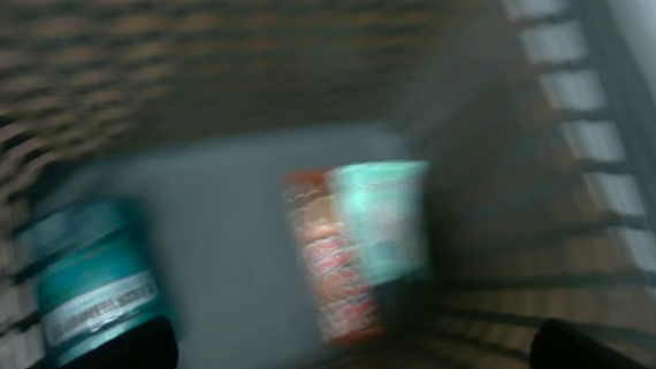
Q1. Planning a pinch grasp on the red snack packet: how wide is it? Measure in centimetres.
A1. 5.0

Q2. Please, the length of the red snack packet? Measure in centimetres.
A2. 17.4

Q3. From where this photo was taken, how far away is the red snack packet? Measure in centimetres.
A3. 35.4

